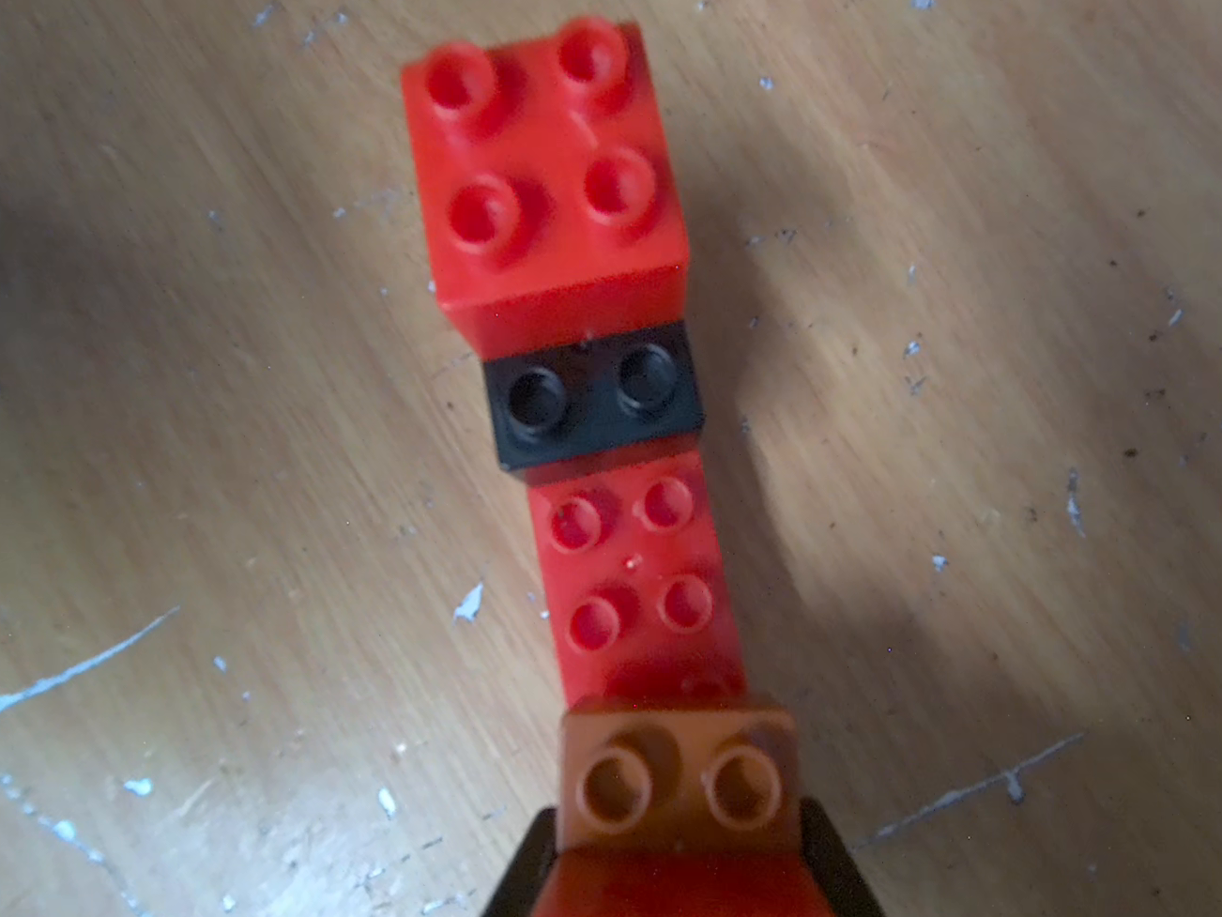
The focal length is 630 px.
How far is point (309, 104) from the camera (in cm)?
14.1
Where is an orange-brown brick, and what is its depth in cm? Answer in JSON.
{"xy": [681, 778], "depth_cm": 7.4}
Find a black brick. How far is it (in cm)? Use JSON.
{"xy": [592, 403], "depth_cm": 9.1}
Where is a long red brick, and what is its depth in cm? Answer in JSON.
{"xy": [639, 576], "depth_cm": 9.5}
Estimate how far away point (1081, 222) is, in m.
0.14
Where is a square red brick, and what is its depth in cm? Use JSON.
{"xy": [545, 177], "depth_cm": 7.9}
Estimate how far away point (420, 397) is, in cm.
13.4
